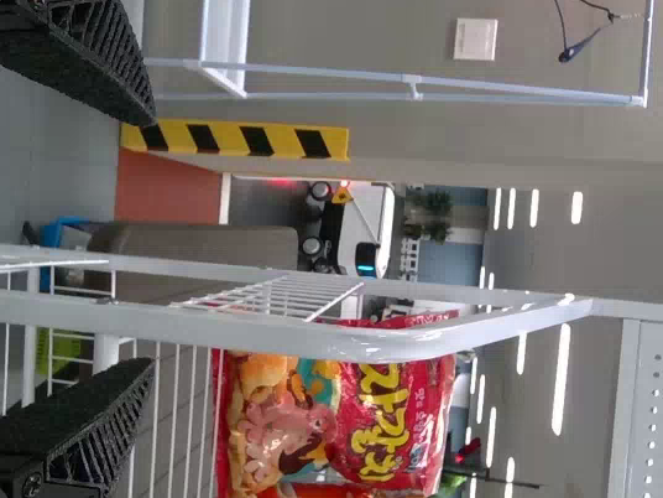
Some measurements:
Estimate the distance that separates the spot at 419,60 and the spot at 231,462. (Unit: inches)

52.4 in

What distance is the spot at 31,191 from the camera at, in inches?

52.7 in

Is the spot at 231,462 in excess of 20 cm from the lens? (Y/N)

Y

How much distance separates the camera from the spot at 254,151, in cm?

156.0 cm

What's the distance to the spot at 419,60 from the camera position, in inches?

57.0 in

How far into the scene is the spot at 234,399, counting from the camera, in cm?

39.3 cm

